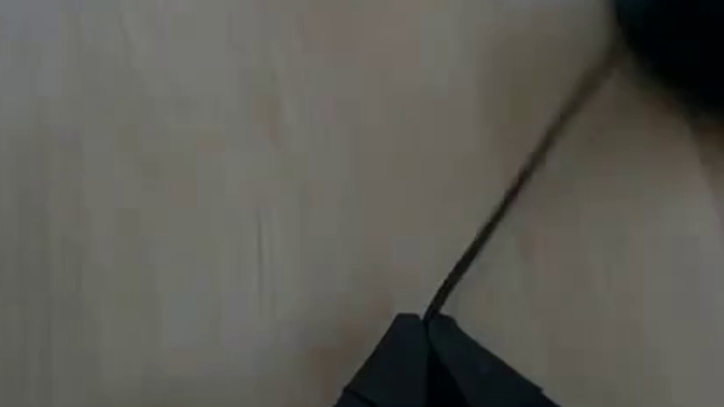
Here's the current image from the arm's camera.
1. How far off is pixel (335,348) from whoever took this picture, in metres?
That's 0.108 m.
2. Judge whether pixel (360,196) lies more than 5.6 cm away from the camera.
yes
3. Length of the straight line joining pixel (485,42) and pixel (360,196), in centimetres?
Approximately 4.4 cm.
